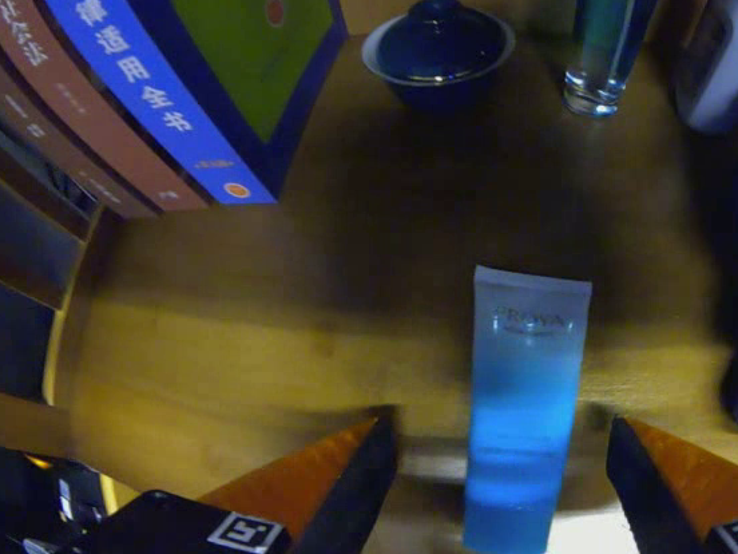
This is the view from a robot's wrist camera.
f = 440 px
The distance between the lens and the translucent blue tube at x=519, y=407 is 0.134 metres.
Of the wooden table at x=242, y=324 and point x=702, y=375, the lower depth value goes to point x=702, y=375.
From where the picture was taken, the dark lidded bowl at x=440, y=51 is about 0.178 metres away.
